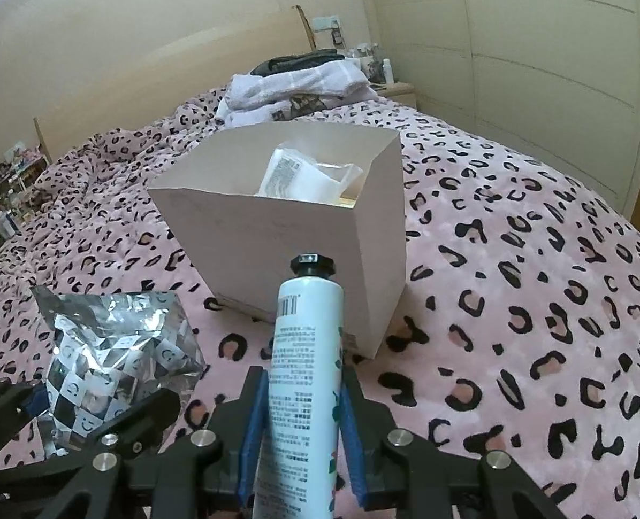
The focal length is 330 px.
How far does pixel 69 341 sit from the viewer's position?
115mm

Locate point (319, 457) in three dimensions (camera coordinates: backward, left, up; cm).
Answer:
(-8.9, -0.1, -6.1)

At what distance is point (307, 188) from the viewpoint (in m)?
0.240

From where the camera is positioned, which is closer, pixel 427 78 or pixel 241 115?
pixel 241 115

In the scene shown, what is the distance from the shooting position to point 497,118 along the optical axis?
1143 mm

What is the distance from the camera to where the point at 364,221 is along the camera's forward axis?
0.194 metres

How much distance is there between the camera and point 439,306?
1.050 ft

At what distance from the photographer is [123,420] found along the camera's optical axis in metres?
0.105

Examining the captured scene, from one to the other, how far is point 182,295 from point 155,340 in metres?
0.292

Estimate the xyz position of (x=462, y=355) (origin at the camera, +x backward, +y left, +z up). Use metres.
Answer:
(-0.283, -0.136, -0.088)

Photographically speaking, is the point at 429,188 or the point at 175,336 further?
the point at 429,188

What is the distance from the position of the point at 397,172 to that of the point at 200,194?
0.149 meters

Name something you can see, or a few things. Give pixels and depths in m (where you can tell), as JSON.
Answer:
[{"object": "pale blue tube", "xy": [304, 389], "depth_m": 0.098}, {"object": "open white box", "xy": [306, 245]}]

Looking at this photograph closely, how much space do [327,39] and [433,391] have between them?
1.987 metres

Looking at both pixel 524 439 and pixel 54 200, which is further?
pixel 54 200

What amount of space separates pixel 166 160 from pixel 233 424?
40.47 inches

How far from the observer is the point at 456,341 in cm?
29.2

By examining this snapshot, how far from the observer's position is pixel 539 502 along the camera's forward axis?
45mm
